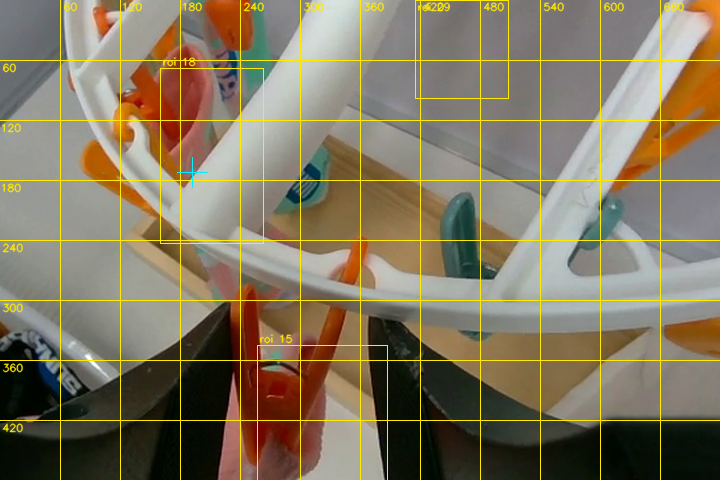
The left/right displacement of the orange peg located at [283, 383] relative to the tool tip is 0.5 centimeters left.
